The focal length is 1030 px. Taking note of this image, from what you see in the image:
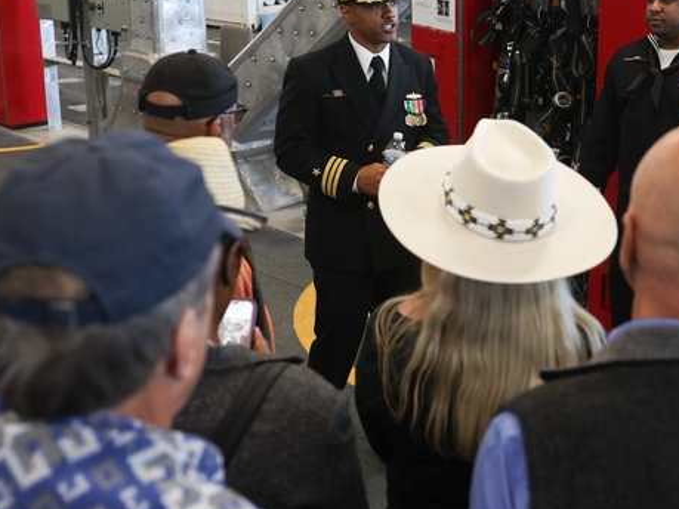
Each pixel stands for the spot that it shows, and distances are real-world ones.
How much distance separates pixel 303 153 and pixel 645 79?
4.27 feet

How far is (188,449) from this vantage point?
1023 mm

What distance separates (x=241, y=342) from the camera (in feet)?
7.27

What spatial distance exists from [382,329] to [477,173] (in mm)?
338

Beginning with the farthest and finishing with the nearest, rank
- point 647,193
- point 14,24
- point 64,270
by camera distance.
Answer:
point 14,24 > point 647,193 > point 64,270

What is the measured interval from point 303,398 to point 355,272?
2076 mm

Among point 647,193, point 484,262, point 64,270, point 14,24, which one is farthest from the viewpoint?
point 14,24

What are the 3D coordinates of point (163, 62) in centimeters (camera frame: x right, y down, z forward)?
(-43, -47, 253)

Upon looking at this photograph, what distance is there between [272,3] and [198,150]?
11.9m

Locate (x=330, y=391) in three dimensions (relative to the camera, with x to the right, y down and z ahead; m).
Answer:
(-0.01, 0.20, 1.53)

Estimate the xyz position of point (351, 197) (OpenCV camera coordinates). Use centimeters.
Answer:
(4, -19, 348)

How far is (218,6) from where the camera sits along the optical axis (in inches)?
560

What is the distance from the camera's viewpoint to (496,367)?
68.2 inches

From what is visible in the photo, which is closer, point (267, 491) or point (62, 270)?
point (62, 270)

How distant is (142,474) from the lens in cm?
98

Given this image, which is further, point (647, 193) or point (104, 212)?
point (647, 193)

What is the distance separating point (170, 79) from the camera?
8.19 ft

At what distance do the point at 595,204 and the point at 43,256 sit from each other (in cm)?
128

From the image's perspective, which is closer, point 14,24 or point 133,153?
point 133,153

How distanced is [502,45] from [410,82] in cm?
137

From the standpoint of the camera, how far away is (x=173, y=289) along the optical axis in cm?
100

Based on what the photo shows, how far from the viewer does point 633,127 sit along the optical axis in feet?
12.2

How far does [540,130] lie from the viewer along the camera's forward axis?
15.6ft
